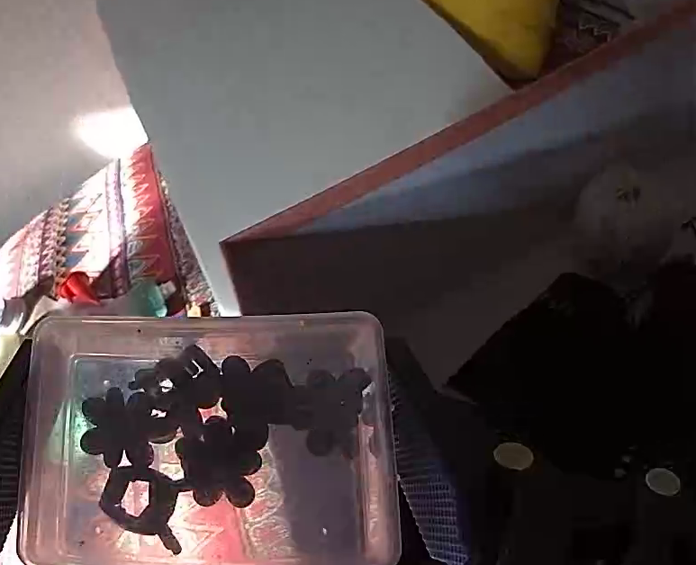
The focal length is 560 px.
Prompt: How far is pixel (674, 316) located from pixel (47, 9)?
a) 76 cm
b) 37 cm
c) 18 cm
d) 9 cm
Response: a) 76 cm

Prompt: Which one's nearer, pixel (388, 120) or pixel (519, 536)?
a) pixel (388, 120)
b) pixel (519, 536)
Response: b) pixel (519, 536)

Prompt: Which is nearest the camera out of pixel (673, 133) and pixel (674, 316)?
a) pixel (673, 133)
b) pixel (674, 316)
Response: b) pixel (674, 316)

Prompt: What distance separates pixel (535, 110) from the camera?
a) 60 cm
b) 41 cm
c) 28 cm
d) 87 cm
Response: c) 28 cm

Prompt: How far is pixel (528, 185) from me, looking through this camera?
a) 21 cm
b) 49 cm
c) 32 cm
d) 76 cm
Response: c) 32 cm

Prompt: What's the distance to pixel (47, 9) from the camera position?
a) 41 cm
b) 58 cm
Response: b) 58 cm

